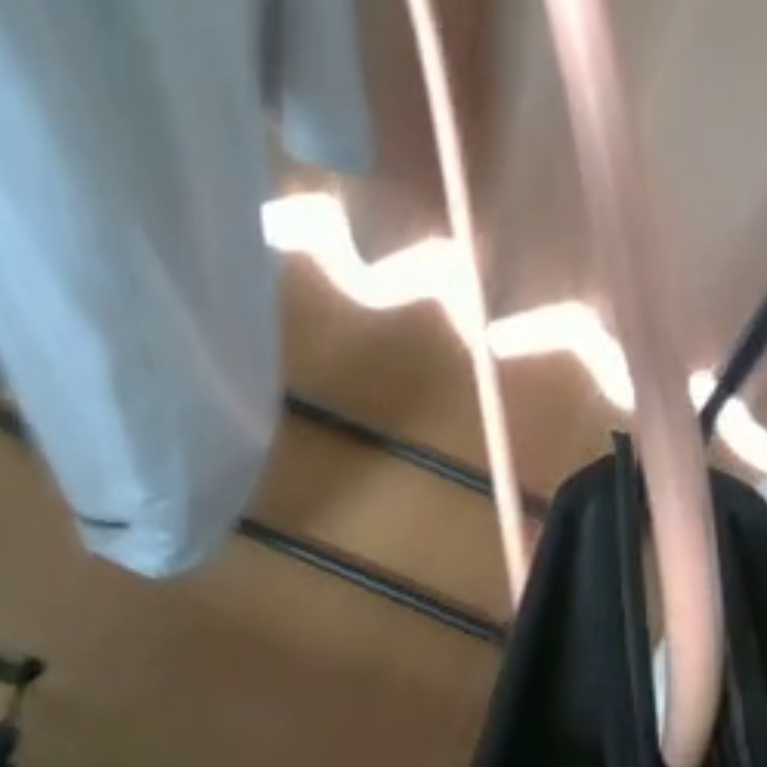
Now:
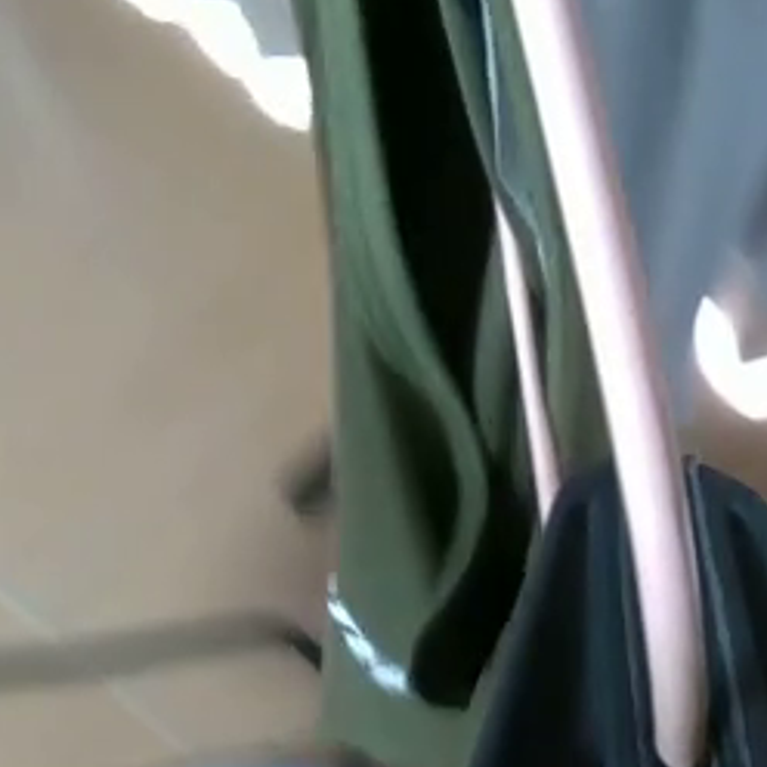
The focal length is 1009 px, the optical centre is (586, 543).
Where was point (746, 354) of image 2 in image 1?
[367, 252]
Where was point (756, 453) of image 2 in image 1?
[394, 345]
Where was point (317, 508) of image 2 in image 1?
out of view
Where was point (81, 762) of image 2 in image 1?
out of view
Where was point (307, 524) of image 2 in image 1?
out of view
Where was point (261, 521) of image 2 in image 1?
out of view
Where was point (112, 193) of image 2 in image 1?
out of view
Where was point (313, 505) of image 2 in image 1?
out of view
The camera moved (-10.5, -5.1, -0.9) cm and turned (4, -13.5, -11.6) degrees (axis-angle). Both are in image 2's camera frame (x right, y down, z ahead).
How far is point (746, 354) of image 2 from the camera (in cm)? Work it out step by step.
Same point in image 1: (367, 252)
Lens distortion: small
Without the rotation = (367, 252) rotated by (-4, 13.5, 11.6) degrees = (662, 318)
Parallax in x = 662 - 746 = -84 px
Pixels from centre = 662 - 586 = 76 px
Depth = (focal length × move right - pixels from centre × move ahead) / parallax = (1009 × (-10.5) - 76 × (-0.9)) / (-84) = (-10594.5 - (-68.4)) / (-84) = -10526.1 / (-84) = 125.3 cm
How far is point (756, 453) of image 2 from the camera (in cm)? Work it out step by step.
Same point in image 1: (394, 345)
Lens distortion: small
Without the rotation = (394, 345) rotated by (-4, 13.5, 11.6) degrees = (669, 409)
Parallax in x = 669 - 756 = -87 px
Pixels from centre = 669 - 586 = 83 px
Depth = (focal length × move right - pixels from centre × move ahead) / parallax = (1009 × (-10.5) - 83 × (-0.9)) / (-87) = (-10594.5 - (-74.7)) / (-87) = -10519.8 / (-87) = 120.9 cm
